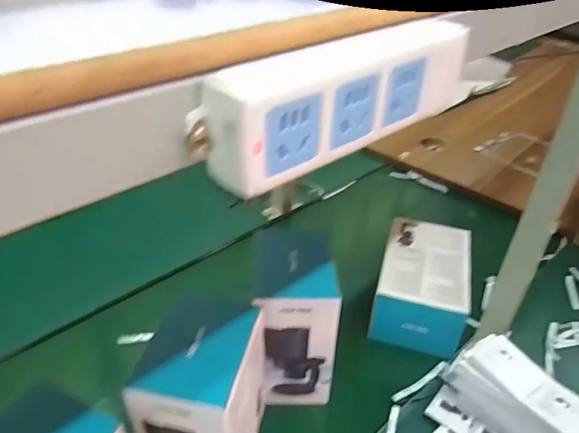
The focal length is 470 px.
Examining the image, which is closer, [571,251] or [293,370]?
[293,370]

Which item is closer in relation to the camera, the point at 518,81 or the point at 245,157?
the point at 245,157

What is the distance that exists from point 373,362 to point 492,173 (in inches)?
23.73

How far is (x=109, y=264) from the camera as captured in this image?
3.645ft

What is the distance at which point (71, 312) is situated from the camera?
1.054 meters

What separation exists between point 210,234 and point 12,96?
1092 millimetres

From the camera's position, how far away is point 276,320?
0.615 meters

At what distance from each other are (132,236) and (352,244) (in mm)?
1645

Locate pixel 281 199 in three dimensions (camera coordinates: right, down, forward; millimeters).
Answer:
(-18, -41, 1126)

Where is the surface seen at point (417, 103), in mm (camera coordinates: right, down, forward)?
(75, -66, 272)

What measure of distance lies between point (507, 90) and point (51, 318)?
64.18 inches

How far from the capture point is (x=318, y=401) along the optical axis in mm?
722

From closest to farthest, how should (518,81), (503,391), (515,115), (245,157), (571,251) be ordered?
(245,157) < (503,391) < (571,251) < (515,115) < (518,81)

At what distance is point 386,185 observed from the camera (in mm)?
2545

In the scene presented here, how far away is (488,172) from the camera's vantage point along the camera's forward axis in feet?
4.166

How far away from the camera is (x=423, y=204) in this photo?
244.9cm

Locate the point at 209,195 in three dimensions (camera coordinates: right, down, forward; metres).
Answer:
(-0.209, -0.056, 1.218)

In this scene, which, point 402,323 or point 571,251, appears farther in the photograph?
point 571,251

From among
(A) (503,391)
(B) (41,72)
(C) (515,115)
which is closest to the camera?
(B) (41,72)

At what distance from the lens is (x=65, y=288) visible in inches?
40.91

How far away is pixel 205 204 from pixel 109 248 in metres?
0.261

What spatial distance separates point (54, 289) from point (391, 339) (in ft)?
2.382

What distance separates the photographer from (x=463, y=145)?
1.401m
